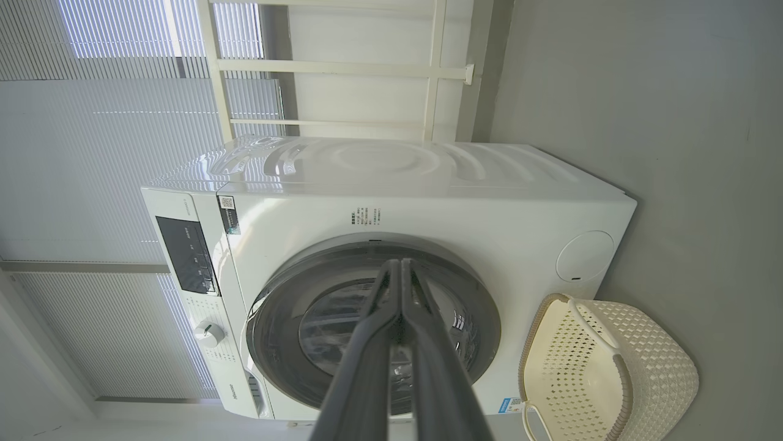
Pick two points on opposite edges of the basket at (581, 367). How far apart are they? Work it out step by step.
Actual span: about 28.7 cm
Edge pixels: (520, 367), (695, 367)
Span in the image = 695 - 520 = 175 px
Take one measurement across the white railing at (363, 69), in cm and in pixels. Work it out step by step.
Actual span: about 84.3 cm
Edge pixels: (208, 71), (473, 68)
Span in the image = sqrt((473 - 208)^2 + (71 - 68)^2) = 265 px
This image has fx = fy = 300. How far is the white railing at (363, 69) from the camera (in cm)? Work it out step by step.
Distance = focal length * actual span / span in the image = 300 * 84.3 / 265 = 95.4 cm
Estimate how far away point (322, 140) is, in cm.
66.9
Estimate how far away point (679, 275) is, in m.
0.41
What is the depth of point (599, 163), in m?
0.56
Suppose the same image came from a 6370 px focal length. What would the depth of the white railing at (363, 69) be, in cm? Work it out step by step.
Distance = focal length * actual span / span in the image = 6370 * 84.3 / 265 = 2026.4 cm
